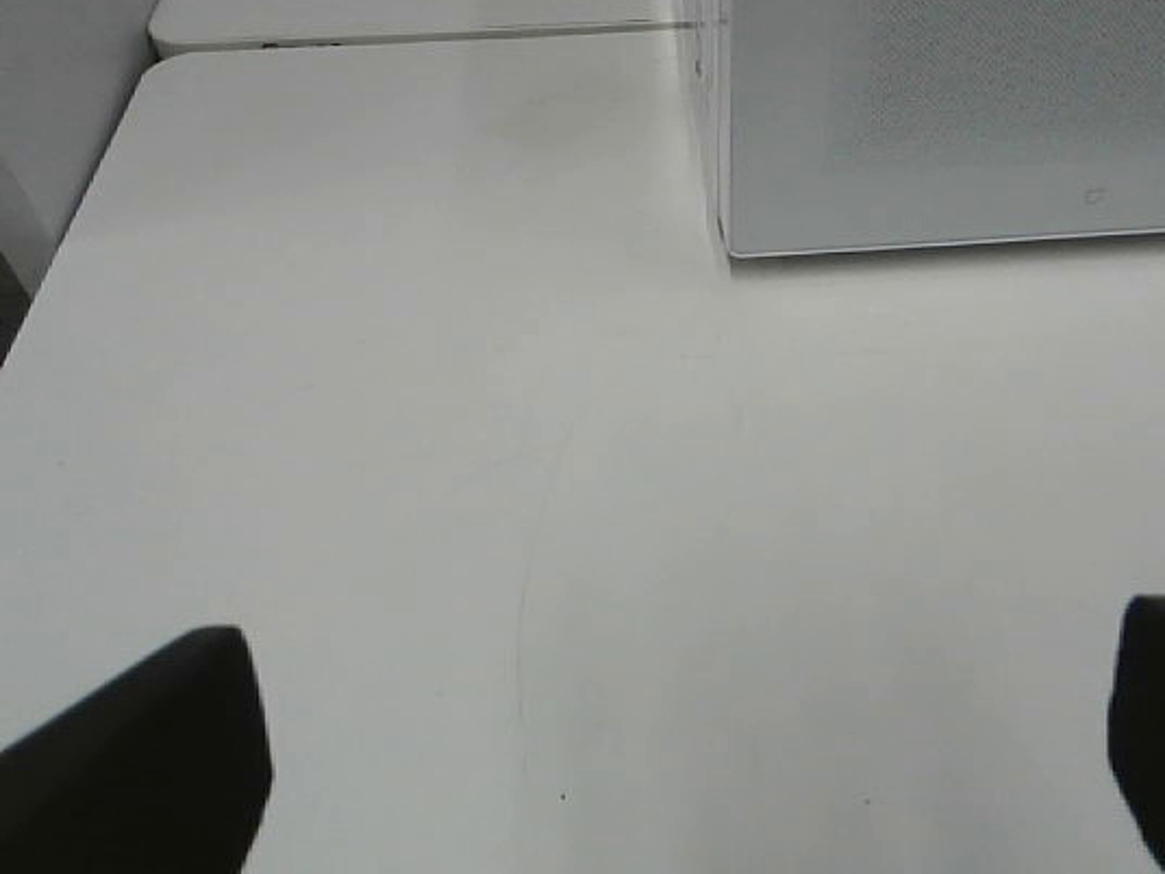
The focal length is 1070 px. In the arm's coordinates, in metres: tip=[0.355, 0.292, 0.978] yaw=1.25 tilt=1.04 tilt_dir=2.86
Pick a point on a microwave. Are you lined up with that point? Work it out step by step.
Microwave: pixel (885, 109)
Where the gripper would land if lowered vertically: below the image
Error right in the image ≈ 0.077 m
Error up in the image ≈ 0.354 m
Image right, in the arm's axes = (cos(yaw), sin(yaw)) = (cos(1.25), sin(1.25)) = (0.315, 0.949)
Image up, in the arm's axes = (-sin(yaw), cos(yaw)) = (-0.949, 0.315)
Move = error right × image right + error up × image up = 0.077 × (0.315, 0.949) + 0.354 × (-0.949, 0.315) = (-0.312, 0.185) m
Target = tip + move = (0.355, 0.292) + (-0.312, 0.185) = (0.043, 0.477) m
Length of the move = √((-0.312)² + 0.185²) = 0.363 m
Lined up (within 0.02 m)? 0.363 ≥ 0.02, so no
